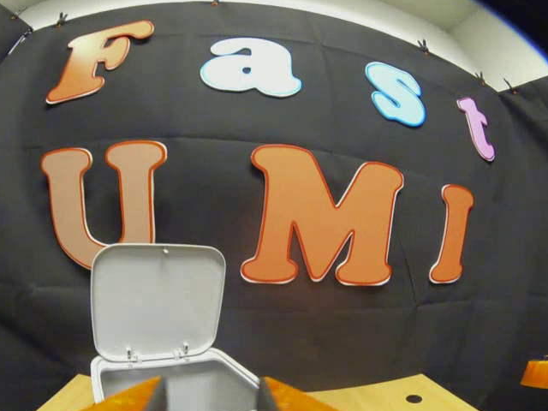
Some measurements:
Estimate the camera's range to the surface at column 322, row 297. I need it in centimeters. Close to 66.0 cm.
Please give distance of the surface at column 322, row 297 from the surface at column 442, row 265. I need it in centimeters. About 43.6 cm apart.
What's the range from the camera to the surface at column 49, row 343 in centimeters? Roughly 50.0 cm.
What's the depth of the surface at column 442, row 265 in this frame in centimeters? 74.6 cm.
